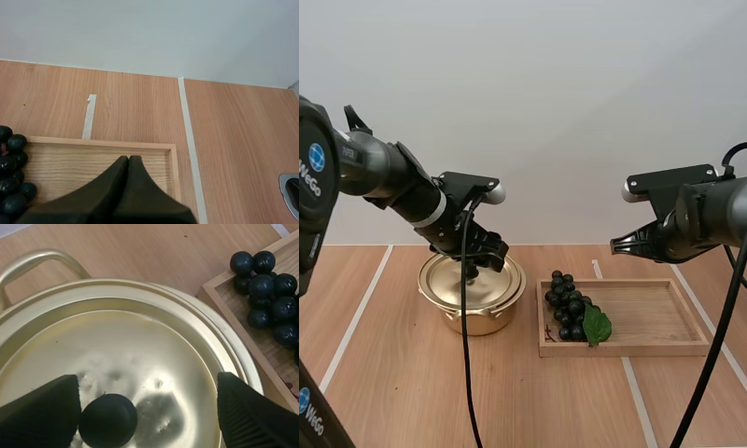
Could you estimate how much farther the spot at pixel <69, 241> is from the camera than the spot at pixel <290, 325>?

6.5 centimeters

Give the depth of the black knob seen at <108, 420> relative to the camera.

12.9 centimeters

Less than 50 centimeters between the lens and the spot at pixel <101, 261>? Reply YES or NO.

YES

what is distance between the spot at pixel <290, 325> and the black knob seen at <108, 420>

15.5 centimeters

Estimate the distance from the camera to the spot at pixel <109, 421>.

12.9 centimeters

